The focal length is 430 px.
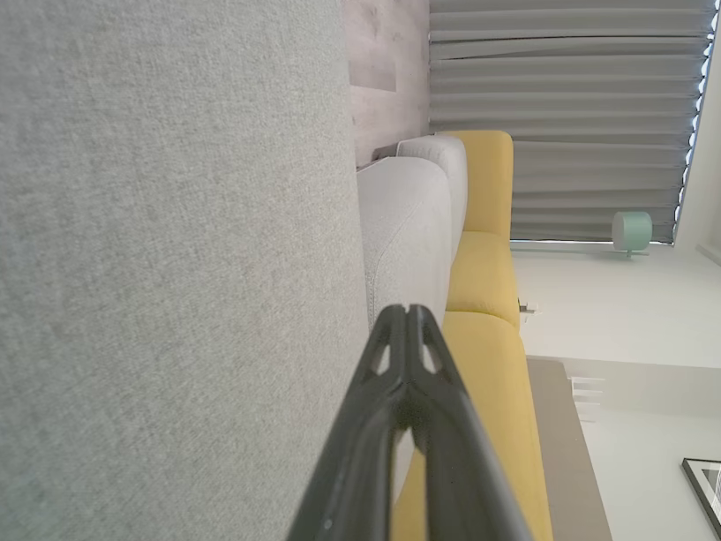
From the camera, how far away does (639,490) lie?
150.8 cm

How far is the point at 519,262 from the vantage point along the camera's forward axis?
3.112 meters

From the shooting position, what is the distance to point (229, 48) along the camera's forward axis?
187 millimetres

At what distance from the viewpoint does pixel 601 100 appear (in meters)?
3.113

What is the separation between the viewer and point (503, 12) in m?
3.093

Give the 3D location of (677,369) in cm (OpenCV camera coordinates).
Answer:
(143.3, 44.7, 178.6)

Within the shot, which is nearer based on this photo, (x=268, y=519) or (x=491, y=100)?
(x=268, y=519)

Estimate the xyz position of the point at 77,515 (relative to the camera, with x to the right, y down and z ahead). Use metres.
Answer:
(-0.079, 0.069, 0.122)

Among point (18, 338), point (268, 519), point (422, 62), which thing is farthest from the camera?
point (422, 62)

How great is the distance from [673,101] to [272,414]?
12.727ft

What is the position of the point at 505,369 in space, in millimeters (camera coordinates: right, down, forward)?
(470, 322, 1353)

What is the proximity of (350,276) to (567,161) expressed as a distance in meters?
3.513

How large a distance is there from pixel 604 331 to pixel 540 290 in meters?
0.579

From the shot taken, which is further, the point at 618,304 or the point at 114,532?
the point at 618,304

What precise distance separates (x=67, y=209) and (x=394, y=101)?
2.216m

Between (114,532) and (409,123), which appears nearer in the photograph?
(114,532)

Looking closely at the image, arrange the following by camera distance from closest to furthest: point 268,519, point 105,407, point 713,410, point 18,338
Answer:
point 18,338 < point 105,407 < point 268,519 < point 713,410

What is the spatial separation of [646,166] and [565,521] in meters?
3.046

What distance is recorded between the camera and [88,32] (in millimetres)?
125

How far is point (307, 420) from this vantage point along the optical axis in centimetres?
26.5

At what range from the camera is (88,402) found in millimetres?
125

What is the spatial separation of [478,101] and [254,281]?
355.8 centimetres

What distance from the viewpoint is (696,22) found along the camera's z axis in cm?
277.7
